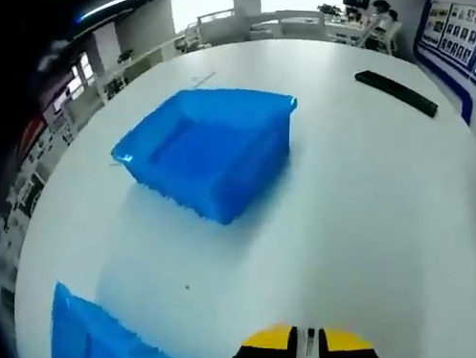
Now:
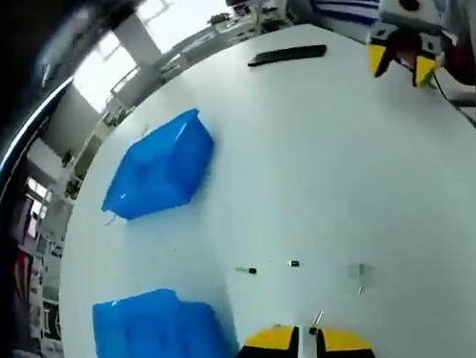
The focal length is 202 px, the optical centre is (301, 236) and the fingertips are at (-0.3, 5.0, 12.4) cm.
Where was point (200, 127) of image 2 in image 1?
[289, 124]
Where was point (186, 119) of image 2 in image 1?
[279, 104]
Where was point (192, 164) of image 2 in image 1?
[261, 166]
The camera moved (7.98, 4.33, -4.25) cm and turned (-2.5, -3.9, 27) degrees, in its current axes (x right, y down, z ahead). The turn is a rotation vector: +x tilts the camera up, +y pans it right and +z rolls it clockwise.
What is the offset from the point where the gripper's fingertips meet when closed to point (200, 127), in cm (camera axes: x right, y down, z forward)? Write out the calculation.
Match in image 1: (289, 124)
Lens distortion: too large to triangulate
Depth ≈ 20.2 cm
Right of the camera ≈ -12.7 cm
Down from the camera ≈ -13.7 cm
From the fingertips = (right, down, depth) - fingertips = (-12.7, -13.7, 20.2) - (-0.3, 5.0, 12.4) = (-12.4, -18.7, 7.8) cm
If I closed now, would that point be between the fingertips? no
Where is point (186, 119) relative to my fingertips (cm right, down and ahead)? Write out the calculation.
Match in image 1: (279, 104)
Lens distortion: too large to triangulate
Depth ≈ 19.8 cm
Right of the camera ≈ -15.1 cm
Down from the camera ≈ -15.3 cm
From the fingertips = (right, down, depth) - fingertips = (-15.1, -15.3, 19.8) - (-0.3, 5.0, 12.4) = (-14.8, -20.3, 7.4) cm
If I closed now, would that point be between the fingertips? no
